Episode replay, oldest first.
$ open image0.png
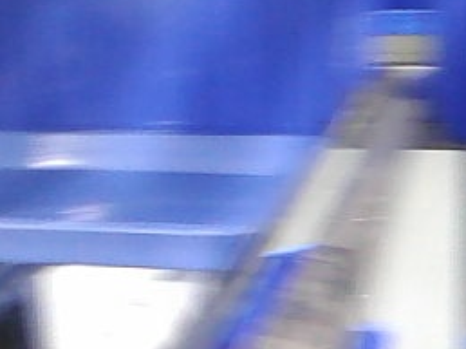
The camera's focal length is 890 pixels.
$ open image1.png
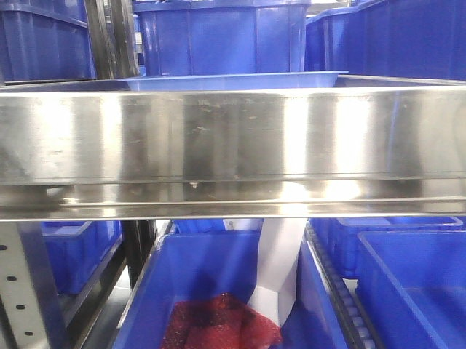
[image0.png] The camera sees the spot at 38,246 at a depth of twenty inches.
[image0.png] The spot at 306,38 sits twenty-seven inches from the camera.
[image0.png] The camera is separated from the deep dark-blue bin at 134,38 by twenty-eight inches.
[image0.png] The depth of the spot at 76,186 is twenty-seven inches.
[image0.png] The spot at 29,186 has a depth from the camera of twenty-seven inches.
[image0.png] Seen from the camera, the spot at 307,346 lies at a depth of fourteen inches.
